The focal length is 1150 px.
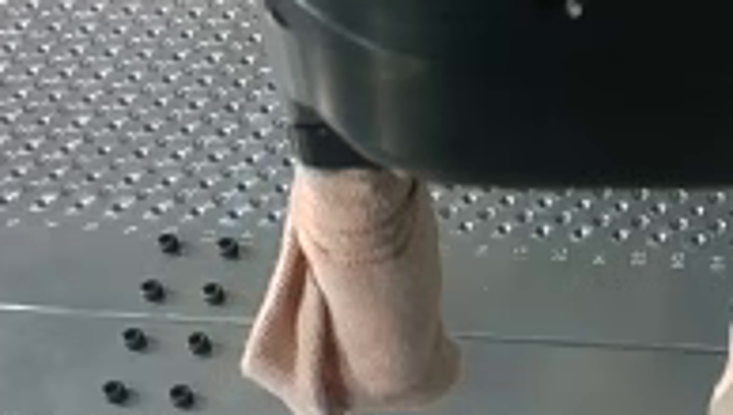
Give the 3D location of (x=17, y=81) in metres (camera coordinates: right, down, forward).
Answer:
(-0.196, -0.071, 0.699)

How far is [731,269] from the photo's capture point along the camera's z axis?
21.77 inches

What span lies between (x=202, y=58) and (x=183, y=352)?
0.214 metres

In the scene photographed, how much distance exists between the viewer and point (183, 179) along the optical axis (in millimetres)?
633

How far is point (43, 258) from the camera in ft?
1.975

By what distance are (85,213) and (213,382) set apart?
136 mm

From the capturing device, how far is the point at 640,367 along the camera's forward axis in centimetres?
51.9

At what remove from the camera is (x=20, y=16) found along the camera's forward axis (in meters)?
0.742

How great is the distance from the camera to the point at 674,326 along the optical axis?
20.97 inches

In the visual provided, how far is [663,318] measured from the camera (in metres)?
0.537

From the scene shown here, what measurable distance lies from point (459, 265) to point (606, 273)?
2.90 inches

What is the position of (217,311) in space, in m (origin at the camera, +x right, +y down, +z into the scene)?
(-0.071, 0.050, 0.567)

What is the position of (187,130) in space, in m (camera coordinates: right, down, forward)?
(-0.097, -0.042, 0.660)

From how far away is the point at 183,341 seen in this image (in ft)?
1.828

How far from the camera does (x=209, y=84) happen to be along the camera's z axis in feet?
2.242

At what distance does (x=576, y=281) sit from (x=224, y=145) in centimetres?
21.2

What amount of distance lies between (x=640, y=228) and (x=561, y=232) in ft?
0.135
